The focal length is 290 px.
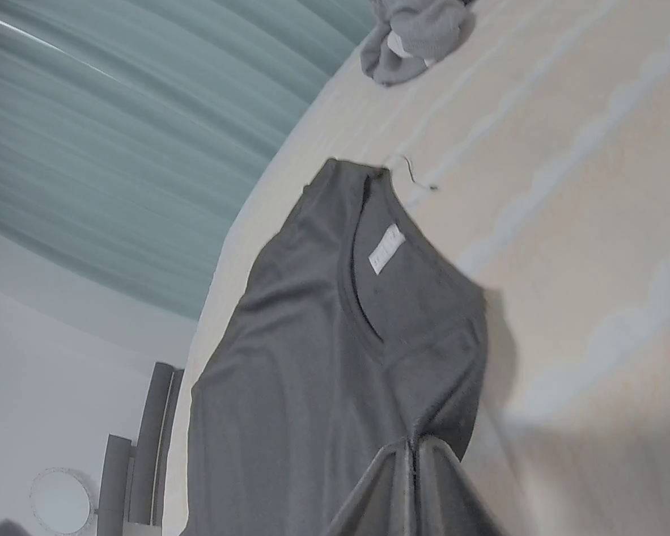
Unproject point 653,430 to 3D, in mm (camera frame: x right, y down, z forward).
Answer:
(90, 47, 44)

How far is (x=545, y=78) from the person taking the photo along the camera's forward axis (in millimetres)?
138

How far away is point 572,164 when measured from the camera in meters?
0.105

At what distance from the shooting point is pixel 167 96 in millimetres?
1345

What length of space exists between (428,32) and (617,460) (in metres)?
0.379

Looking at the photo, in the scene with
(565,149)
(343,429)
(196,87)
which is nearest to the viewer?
(565,149)

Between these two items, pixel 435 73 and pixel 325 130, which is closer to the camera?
pixel 435 73

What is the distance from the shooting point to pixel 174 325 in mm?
2426

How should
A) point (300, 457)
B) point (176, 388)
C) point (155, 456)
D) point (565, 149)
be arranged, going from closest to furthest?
point (565, 149) < point (300, 457) < point (155, 456) < point (176, 388)

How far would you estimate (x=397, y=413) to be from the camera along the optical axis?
13.0cm

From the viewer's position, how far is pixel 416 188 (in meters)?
0.207

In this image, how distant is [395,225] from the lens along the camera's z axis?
203 mm

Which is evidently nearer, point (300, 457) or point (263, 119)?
point (300, 457)

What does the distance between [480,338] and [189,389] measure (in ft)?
2.855

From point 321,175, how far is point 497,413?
357 mm

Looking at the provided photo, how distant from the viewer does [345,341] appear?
189 mm

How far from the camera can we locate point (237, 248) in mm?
913

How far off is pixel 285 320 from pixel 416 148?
0.213m

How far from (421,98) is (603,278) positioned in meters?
0.265

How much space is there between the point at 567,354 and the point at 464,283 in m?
0.059

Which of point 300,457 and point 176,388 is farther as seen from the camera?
point 176,388

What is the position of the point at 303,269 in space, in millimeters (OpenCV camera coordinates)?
(-34, 1, 317)

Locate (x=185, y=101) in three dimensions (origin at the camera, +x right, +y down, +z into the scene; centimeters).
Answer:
(-79.5, -84.1, 137.3)
